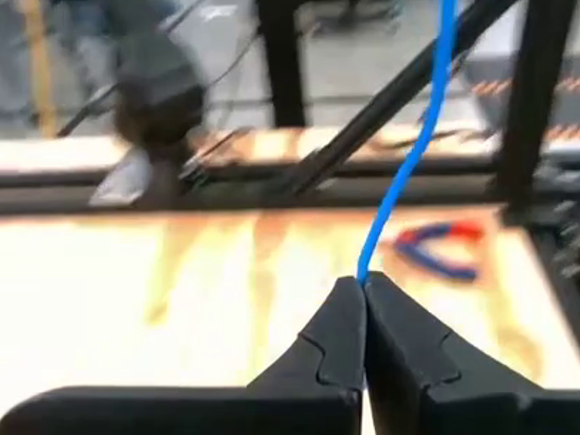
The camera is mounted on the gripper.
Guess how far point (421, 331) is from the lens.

73 mm.

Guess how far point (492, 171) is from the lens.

459 mm.

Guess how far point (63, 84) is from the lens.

2640 mm.

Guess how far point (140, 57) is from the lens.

423 mm.

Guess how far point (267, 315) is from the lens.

382 mm.

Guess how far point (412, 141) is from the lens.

563 mm.

